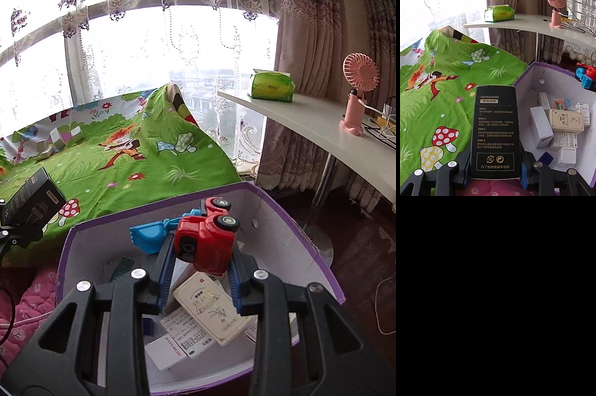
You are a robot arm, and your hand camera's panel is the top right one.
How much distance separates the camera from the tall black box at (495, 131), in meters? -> 0.09
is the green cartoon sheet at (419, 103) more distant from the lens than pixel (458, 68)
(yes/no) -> no
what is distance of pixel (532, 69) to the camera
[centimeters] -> 35
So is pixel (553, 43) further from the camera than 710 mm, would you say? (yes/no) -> yes
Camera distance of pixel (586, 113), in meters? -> 0.28
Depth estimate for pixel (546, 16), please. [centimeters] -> 72
